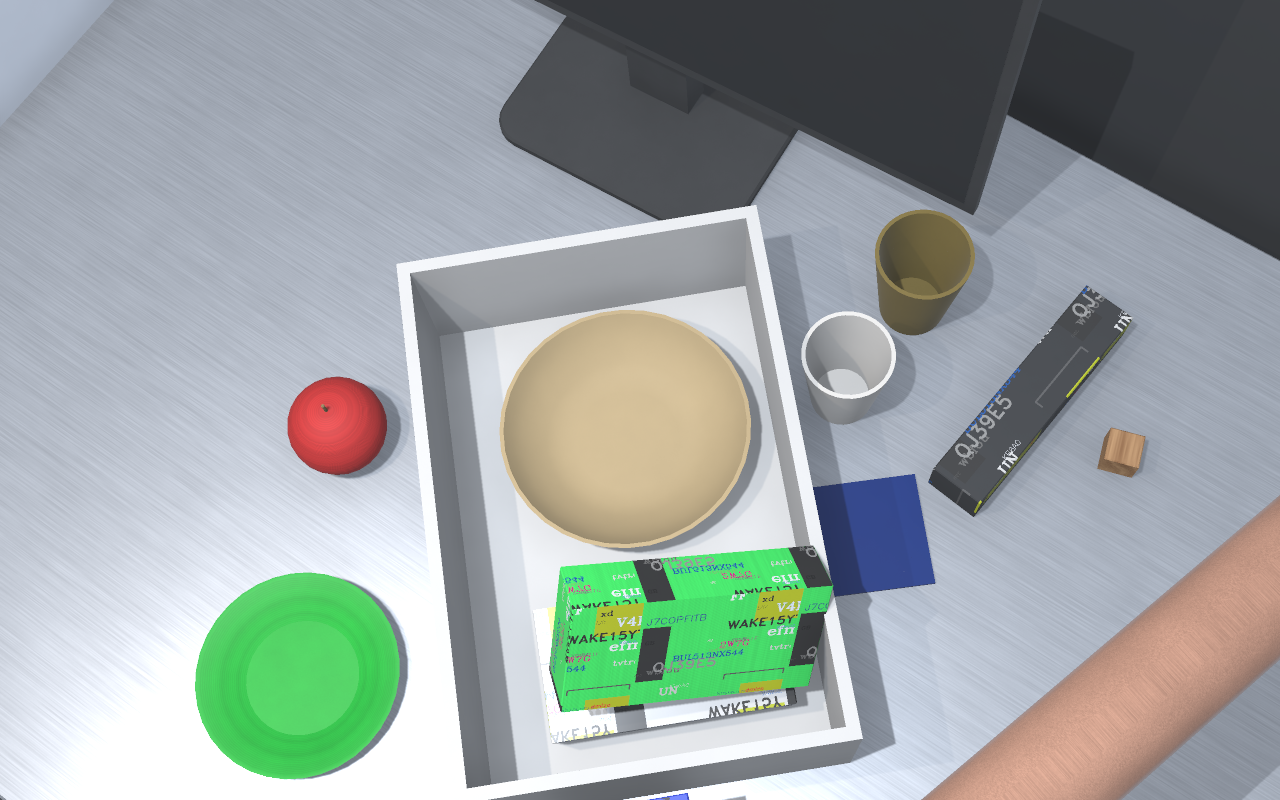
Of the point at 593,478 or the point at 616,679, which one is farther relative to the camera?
the point at 593,478

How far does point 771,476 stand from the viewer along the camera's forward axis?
116.7cm

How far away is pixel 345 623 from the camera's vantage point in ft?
3.749

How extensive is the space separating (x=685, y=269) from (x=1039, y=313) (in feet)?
0.904

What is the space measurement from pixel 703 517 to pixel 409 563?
0.736ft

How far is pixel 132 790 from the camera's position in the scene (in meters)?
1.118

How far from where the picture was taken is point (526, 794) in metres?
0.988

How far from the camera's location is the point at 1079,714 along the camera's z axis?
1.815ft

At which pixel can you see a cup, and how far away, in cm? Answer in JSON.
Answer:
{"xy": [846, 365], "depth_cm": 118.6}

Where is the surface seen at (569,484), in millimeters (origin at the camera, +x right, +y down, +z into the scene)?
(-53, 63, 1167)

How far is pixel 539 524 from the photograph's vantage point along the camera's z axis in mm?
1165

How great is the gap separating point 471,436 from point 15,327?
0.385m

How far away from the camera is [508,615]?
1.143 meters

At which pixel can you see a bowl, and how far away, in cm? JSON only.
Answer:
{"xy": [625, 428], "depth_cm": 118.3}

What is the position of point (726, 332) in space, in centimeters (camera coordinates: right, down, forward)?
(6.7, -5.2, 120.9)

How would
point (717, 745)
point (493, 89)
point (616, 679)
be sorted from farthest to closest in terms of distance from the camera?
point (493, 89), point (717, 745), point (616, 679)

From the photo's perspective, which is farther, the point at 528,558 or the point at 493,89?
the point at 493,89

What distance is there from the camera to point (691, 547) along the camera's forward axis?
115.2 cm

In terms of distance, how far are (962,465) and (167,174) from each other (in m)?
0.684
